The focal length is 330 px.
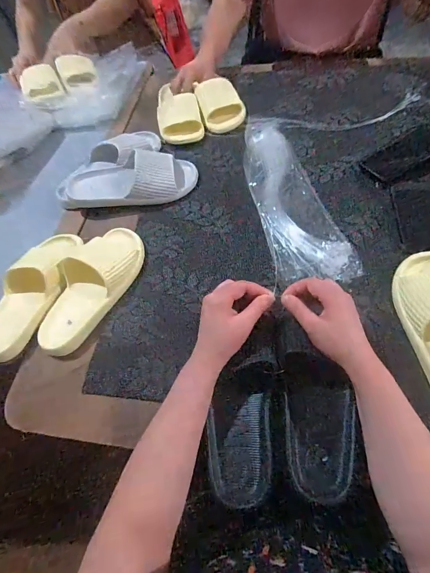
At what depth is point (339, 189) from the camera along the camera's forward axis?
0.644 meters

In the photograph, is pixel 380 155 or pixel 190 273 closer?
pixel 190 273

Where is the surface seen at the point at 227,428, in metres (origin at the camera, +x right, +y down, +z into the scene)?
(0.016, 0.180, 0.419)

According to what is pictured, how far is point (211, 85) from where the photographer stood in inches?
30.49

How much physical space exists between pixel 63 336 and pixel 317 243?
44.2 cm

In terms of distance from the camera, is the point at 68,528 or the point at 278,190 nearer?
the point at 68,528

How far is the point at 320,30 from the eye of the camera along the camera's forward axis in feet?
3.070

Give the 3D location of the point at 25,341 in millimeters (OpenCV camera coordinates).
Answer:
(-303, 88, 529)

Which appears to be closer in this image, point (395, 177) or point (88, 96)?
point (395, 177)

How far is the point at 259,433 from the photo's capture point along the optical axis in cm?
41.4

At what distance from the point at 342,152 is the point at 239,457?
2.062ft

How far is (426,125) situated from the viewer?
2.334 feet

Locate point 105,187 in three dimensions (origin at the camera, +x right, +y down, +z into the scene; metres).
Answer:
(-0.217, -0.196, 0.655)

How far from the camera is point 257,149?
2.285ft

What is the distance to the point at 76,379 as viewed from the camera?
0.511m

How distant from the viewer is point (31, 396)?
0.486m

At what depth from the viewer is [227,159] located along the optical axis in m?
0.715

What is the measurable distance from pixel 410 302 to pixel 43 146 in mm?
852

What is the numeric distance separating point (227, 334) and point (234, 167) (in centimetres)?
41.6

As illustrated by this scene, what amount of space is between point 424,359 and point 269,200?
0.359 m

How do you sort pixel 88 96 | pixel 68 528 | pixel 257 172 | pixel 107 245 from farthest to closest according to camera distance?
pixel 88 96
pixel 257 172
pixel 107 245
pixel 68 528

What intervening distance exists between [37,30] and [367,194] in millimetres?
1197

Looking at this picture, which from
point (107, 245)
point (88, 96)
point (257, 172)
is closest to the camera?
point (107, 245)
